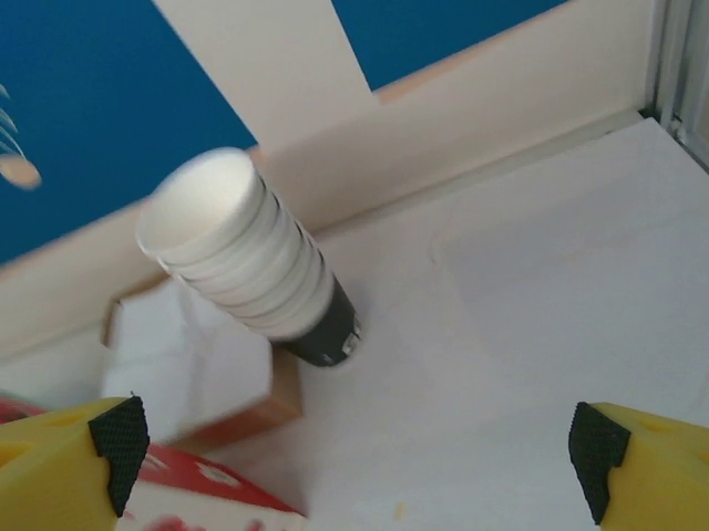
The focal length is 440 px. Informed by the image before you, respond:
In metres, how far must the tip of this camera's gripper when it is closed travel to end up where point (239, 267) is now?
0.197

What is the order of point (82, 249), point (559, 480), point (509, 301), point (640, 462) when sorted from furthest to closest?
point (82, 249) > point (509, 301) > point (559, 480) > point (640, 462)

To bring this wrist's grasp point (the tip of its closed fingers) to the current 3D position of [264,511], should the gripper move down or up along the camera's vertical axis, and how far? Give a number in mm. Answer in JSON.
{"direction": "down", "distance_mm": 134}

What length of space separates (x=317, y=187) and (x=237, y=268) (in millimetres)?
240

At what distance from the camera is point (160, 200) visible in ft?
0.972

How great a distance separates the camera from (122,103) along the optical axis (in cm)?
39.3

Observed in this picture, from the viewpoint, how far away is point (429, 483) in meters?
0.320

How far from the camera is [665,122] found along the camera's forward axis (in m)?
0.429

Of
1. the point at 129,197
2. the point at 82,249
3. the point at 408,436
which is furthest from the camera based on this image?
the point at 82,249

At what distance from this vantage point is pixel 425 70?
0.403 meters

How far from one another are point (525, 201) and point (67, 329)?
0.646m

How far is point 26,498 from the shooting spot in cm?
6.3

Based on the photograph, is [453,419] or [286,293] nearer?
[286,293]

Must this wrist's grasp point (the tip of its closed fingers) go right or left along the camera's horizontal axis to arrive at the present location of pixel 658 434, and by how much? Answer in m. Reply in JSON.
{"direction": "right", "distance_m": 0.052}

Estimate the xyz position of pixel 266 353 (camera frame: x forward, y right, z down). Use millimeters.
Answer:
(393, -77, 79)

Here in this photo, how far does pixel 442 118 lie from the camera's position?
44.4cm

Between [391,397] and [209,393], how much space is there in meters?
0.164

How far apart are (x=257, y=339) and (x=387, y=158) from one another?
0.234 metres

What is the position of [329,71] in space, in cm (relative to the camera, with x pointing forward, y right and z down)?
(39.3, -2.1, -17.6)

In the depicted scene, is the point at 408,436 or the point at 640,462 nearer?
the point at 640,462

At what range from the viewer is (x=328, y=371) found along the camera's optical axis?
1.345 feet

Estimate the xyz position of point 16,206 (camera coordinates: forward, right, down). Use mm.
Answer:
(467, -364, -64)

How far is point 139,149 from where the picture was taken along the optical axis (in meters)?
0.432

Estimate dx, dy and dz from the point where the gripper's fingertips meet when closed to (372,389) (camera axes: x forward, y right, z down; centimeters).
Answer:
(28.7, 1.7, 7.6)

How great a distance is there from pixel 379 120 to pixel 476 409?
0.938 feet

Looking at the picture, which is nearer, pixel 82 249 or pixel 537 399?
pixel 537 399

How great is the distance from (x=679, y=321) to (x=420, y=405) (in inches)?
7.91
